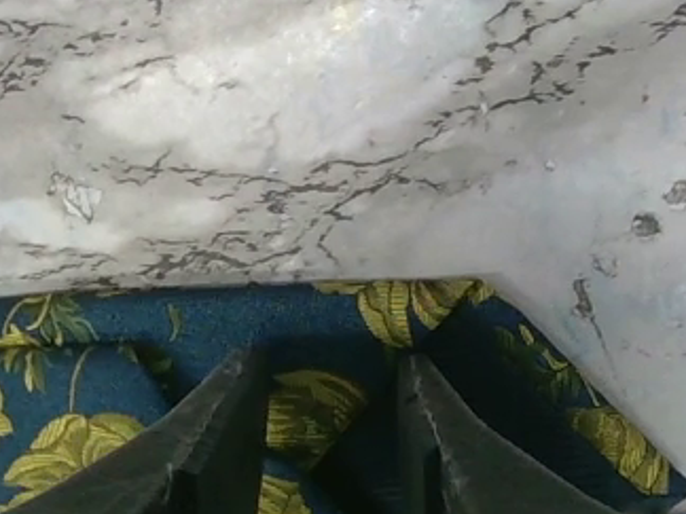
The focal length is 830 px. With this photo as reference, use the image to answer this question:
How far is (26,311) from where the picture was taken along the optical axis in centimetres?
17.0

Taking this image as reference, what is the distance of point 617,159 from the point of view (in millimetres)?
133

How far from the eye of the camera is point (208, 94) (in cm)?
15.2

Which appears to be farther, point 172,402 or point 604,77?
point 172,402

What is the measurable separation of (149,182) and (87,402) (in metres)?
0.044

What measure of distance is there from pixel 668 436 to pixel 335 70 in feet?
0.280

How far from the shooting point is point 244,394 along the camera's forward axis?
0.129 meters

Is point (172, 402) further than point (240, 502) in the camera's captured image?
Yes

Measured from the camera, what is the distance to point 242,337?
15.5 centimetres

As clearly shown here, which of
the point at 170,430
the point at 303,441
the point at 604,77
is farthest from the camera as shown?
the point at 303,441

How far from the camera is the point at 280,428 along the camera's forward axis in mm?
154

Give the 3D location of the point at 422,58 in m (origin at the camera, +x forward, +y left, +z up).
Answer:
(0.139, -0.013, 0.033)

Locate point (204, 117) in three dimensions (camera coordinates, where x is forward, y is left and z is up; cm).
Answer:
(15.3, 2.5, 2.6)

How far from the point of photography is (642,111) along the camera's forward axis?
130 mm

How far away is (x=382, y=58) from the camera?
14.1 cm

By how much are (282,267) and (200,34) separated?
0.045 metres

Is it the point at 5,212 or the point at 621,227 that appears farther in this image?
the point at 5,212

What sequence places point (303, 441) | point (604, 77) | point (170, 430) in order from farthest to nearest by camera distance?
1. point (303, 441)
2. point (604, 77)
3. point (170, 430)

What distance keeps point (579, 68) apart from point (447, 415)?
0.198ft

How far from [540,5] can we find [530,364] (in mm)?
59

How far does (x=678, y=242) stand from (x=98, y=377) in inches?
4.21

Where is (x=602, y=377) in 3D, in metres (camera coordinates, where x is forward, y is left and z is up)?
(0.142, -0.045, -0.021)

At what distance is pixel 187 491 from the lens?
9.0cm
